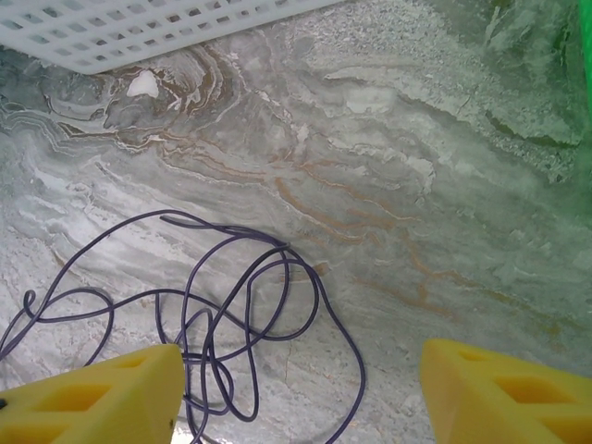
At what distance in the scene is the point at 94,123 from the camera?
8.46 inches

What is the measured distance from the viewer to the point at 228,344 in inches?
6.68

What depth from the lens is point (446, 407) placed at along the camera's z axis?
79mm

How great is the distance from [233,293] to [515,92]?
16.2cm

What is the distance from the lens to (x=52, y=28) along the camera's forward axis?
0.16 meters

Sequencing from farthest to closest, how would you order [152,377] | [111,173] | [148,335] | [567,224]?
1. [111,173]
2. [148,335]
3. [567,224]
4. [152,377]

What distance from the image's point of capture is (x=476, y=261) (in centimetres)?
15.4

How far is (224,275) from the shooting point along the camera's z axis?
0.18 m

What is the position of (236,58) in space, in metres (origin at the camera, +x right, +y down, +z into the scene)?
(-0.034, -0.092, 0.203)

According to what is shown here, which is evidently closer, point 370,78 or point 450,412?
point 450,412

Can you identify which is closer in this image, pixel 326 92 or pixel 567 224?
pixel 567 224

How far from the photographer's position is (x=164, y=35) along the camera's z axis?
187 millimetres

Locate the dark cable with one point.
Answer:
(207, 320)

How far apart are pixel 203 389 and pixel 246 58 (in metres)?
0.17

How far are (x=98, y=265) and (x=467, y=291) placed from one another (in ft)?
0.60

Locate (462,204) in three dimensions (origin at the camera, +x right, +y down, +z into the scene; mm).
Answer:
(74, -8, 161)

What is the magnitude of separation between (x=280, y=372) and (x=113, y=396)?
0.348 feet

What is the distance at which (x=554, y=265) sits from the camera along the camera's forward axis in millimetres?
148
